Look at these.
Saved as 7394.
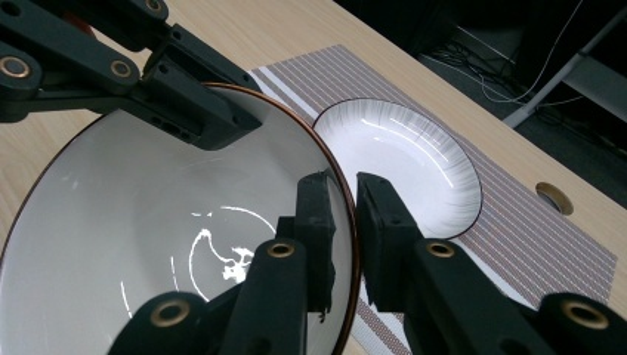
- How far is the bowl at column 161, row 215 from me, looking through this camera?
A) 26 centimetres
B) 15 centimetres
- B
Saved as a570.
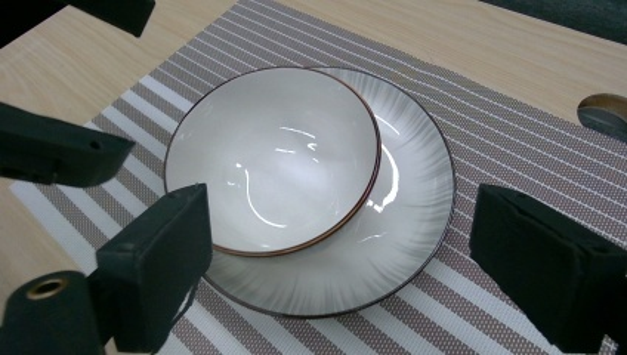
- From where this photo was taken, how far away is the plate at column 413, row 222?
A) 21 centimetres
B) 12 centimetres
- A
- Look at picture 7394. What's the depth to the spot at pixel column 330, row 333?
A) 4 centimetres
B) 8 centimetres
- B
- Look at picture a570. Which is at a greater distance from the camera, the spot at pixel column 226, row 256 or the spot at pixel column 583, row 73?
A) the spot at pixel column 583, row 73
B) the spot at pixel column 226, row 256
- A
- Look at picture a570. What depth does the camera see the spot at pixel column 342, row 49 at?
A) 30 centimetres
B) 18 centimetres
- A
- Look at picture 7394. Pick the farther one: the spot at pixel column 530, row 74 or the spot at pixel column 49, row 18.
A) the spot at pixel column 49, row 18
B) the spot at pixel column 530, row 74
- B
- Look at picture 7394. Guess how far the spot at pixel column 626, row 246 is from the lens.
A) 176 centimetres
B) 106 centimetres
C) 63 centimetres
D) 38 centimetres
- D
